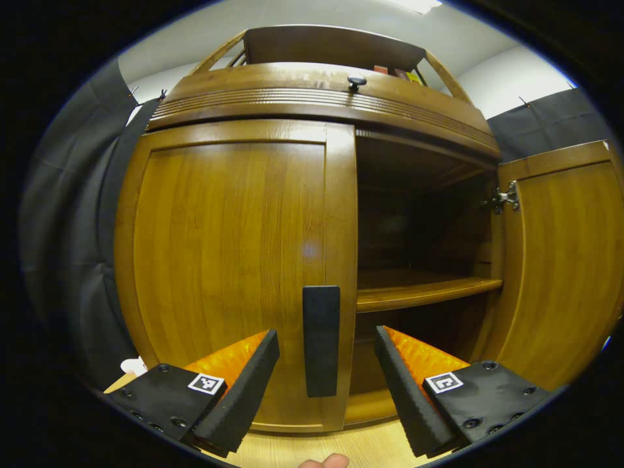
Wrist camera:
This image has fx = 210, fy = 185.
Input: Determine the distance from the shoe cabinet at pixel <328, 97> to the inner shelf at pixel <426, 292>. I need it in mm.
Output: Approx. 310 mm
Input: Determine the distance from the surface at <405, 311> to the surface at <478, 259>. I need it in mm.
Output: Approx. 350 mm
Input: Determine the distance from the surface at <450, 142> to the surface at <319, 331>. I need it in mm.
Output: Approx. 314 mm
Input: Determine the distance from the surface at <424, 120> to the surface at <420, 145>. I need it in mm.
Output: Approx. 47 mm
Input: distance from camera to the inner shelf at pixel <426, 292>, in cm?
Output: Approx. 23.4 cm
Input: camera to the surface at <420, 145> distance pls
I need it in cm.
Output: Approx. 22.9 cm
